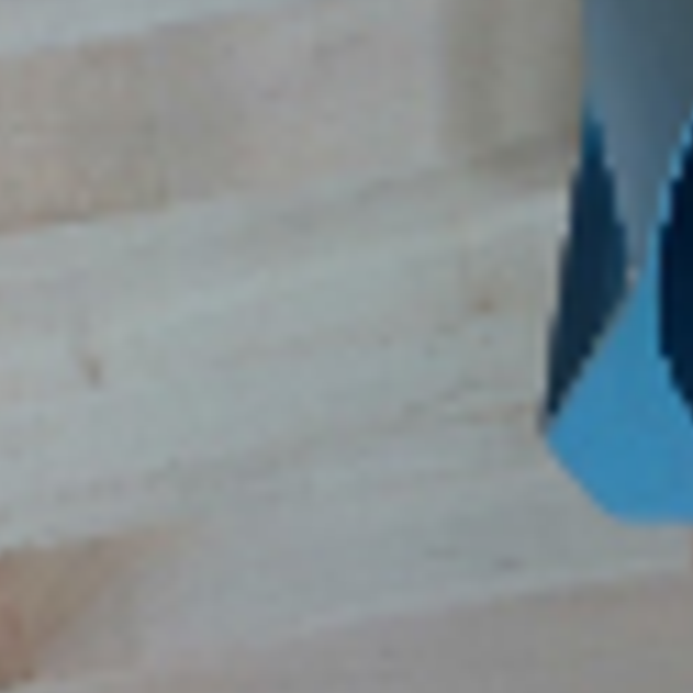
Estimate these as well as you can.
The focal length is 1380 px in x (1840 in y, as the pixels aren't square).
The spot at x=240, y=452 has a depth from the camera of 15.4 in.
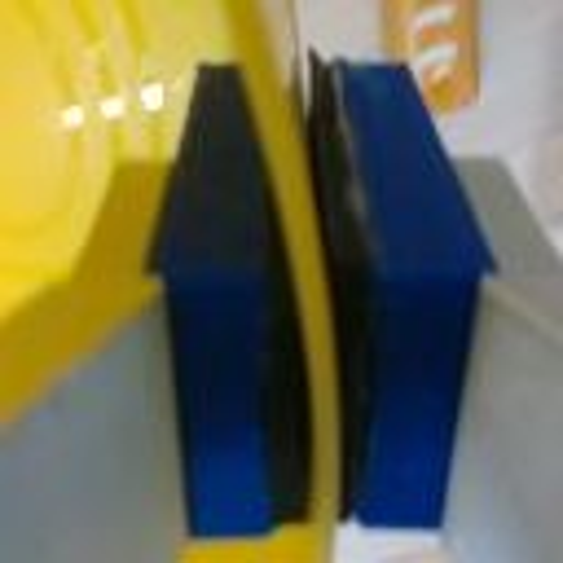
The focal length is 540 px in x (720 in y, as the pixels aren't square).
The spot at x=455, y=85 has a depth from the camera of 11.8 in.
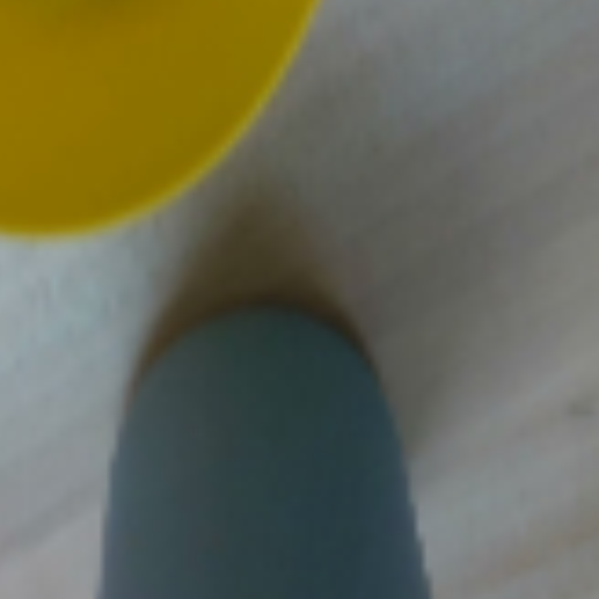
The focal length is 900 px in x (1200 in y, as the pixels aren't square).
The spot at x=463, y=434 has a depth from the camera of 9.5 in.
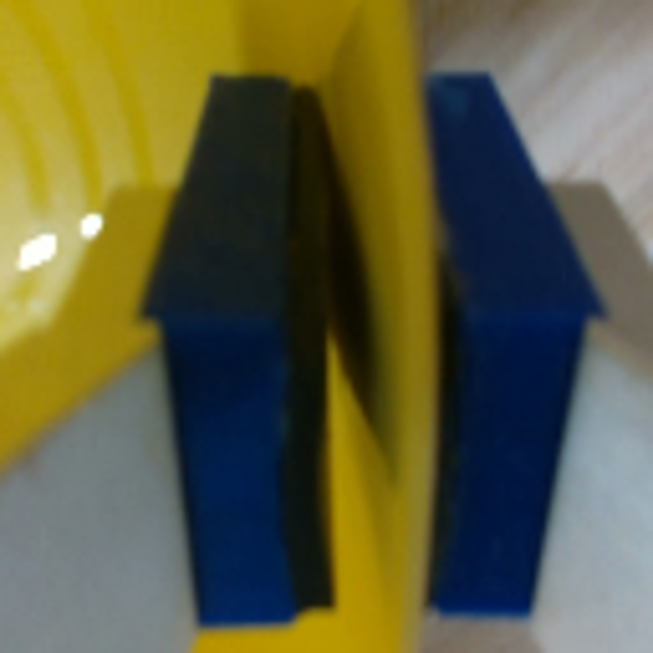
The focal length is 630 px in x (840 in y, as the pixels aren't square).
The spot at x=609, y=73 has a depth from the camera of 4.1 in.
